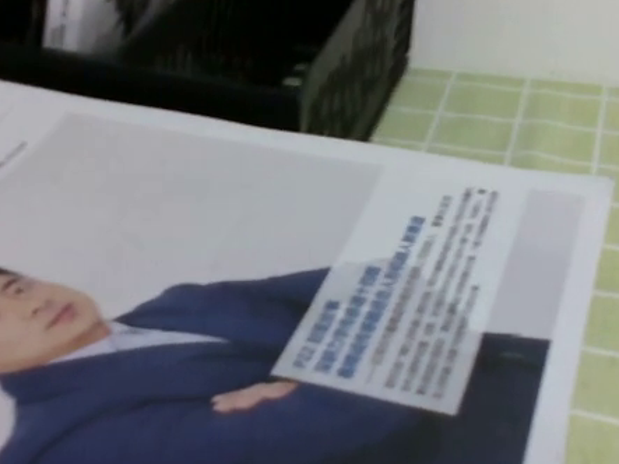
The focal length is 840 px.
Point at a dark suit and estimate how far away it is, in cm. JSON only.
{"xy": [118, 438], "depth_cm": 20.3}
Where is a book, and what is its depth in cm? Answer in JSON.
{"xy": [224, 383], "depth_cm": 21.8}
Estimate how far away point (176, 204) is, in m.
0.280
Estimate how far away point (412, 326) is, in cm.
23.6
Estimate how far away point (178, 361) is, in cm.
22.5
